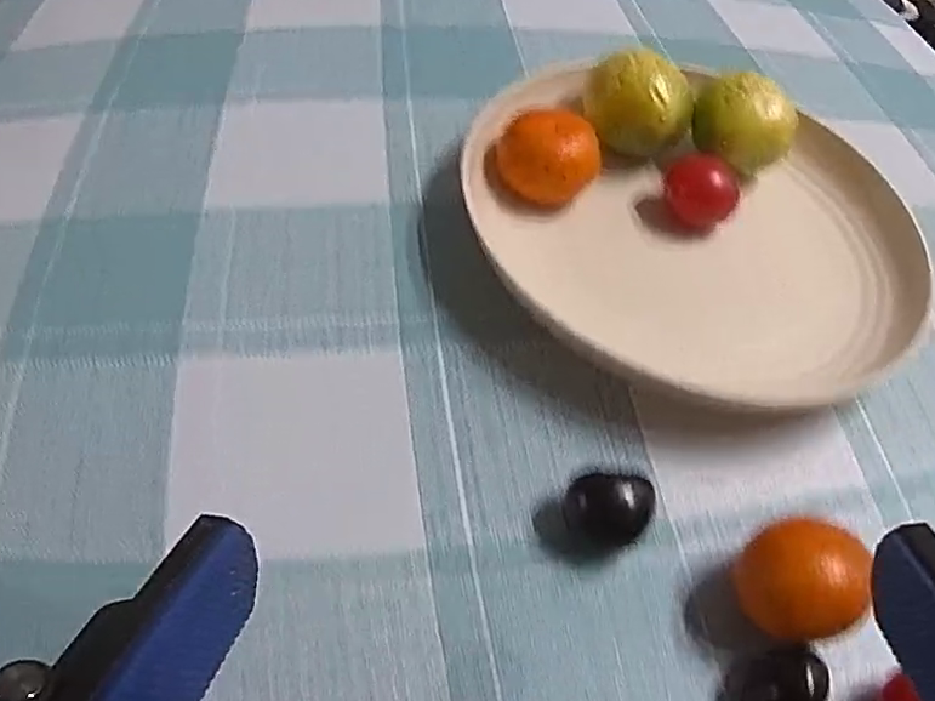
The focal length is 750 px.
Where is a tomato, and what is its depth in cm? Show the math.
Position in the image: (701, 192)
Edge pixels: (680, 158), (721, 220)
Size in the image = √((721 - 680)² + (220 - 158)²) = 74 px
Actual size ≈ 3.0 cm
Distance = focal length × actual size / size in the image = 750 × 3.0 / 74 = 30.4 cm
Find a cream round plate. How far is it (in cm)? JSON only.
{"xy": [788, 307], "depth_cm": 28.9}
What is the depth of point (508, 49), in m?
0.387
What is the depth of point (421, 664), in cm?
17.9
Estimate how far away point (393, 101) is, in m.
0.337
